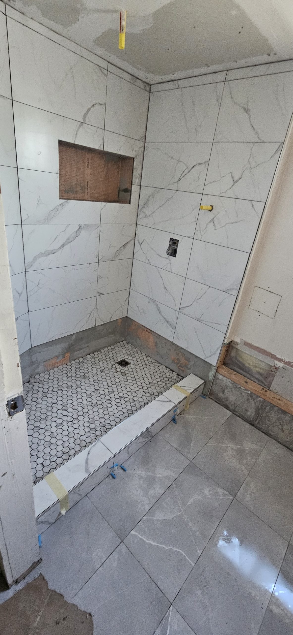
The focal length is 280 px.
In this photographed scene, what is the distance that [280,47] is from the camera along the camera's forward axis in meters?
1.53

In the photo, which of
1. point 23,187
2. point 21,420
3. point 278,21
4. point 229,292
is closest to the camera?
point 21,420

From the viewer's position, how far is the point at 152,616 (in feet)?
4.18

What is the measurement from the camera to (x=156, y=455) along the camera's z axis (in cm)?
200

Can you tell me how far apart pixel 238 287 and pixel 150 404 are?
1.16m

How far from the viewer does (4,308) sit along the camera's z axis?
2.73 ft

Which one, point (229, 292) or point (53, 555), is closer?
point (53, 555)

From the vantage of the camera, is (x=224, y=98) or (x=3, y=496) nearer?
(x=3, y=496)

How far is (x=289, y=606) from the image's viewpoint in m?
1.35

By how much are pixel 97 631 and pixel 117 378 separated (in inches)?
64.2

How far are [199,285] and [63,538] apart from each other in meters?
1.95

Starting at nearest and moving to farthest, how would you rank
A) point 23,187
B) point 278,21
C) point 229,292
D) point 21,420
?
point 21,420 → point 278,21 → point 23,187 → point 229,292

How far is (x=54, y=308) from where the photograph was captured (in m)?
2.40

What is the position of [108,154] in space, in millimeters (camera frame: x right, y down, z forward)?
(-334, -1411, 2410)

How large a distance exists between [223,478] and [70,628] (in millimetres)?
1130

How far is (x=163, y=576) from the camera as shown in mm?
1397

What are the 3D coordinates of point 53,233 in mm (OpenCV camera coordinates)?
(-722, -647, 2145)

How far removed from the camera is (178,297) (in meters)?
2.60

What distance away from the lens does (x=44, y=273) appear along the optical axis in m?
2.22

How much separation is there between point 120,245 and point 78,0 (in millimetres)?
1602

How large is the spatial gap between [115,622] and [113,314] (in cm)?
226

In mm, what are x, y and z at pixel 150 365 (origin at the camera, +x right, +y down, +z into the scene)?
(44, 499, 2900)
